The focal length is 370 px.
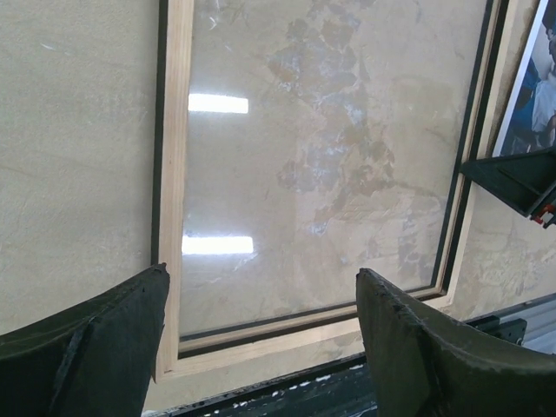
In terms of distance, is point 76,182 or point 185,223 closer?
point 76,182

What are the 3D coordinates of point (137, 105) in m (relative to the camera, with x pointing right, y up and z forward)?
(-0.085, 0.062, 0.227)

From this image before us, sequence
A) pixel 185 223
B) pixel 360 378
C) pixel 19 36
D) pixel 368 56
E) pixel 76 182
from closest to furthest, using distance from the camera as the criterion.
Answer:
pixel 19 36 → pixel 76 182 → pixel 185 223 → pixel 368 56 → pixel 360 378

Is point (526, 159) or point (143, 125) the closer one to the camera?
point (143, 125)

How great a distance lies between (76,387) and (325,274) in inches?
10.85

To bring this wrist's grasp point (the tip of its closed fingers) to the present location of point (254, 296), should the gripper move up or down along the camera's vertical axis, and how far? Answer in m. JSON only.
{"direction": "down", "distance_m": 0.046}

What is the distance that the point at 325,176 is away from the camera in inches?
12.33

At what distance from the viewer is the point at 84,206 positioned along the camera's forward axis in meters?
0.225

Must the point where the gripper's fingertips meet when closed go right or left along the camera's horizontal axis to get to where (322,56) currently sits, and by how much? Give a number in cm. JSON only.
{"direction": "right", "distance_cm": 4.0}

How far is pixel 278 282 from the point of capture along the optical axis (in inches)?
12.36

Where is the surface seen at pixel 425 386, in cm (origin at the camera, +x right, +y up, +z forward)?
(3.1, -3.7, 7.7)

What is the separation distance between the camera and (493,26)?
37.7cm

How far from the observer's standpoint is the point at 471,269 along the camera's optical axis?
18.48 inches

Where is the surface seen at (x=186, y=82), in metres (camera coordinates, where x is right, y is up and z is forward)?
(-0.055, 0.076, 0.226)

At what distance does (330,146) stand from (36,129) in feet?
0.671

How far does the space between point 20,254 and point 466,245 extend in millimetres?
445

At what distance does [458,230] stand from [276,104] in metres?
0.270

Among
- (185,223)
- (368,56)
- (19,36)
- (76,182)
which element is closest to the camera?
(19,36)

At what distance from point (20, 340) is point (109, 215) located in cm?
16.8

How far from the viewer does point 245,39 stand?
25.1cm

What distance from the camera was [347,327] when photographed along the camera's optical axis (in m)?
0.360

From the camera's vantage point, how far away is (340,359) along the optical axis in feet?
1.253

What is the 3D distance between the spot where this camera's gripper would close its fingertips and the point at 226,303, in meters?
0.156

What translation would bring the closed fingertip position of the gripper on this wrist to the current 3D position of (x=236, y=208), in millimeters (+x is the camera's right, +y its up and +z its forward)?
(-25, 25, 129)

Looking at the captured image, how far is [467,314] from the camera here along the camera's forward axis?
0.491 m

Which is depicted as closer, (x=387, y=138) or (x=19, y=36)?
(x=19, y=36)

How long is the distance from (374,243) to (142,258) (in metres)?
0.218
